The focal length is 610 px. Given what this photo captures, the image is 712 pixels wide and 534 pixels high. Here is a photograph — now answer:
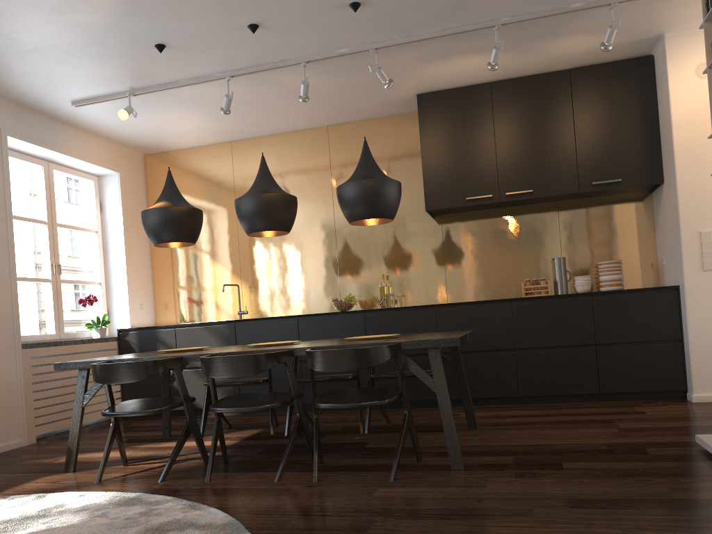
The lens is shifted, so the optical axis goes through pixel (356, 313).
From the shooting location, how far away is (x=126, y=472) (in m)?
3.67

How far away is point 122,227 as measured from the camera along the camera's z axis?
20.7 ft

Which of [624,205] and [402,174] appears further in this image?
[402,174]

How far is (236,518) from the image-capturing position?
8.61ft

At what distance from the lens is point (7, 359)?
4796mm

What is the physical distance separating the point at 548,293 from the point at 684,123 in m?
1.70

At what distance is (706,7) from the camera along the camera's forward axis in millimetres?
2985

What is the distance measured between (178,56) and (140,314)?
2965 millimetres

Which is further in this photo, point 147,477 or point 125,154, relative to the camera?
point 125,154

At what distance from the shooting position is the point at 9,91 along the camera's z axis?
4.81 m

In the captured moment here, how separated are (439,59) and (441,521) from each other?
3.71 metres

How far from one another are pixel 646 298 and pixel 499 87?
217cm

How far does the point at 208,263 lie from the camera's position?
21.6ft

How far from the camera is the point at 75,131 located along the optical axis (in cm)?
574

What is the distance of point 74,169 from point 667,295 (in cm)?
549

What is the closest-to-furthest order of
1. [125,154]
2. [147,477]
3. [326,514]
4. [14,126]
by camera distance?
[326,514] → [147,477] → [14,126] → [125,154]

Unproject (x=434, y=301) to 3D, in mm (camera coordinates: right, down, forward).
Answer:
(759, -115, 5963)

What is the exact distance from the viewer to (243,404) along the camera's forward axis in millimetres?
3355

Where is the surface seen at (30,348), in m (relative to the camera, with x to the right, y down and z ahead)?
(-2.65, 0.29, 5.02)

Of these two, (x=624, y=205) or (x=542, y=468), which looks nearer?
(x=542, y=468)

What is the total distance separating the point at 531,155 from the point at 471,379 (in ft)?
6.50

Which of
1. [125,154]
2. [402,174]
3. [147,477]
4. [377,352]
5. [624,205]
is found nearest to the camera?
[377,352]

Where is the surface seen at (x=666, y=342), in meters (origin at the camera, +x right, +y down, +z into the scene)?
(2.43, 0.23, 4.81)
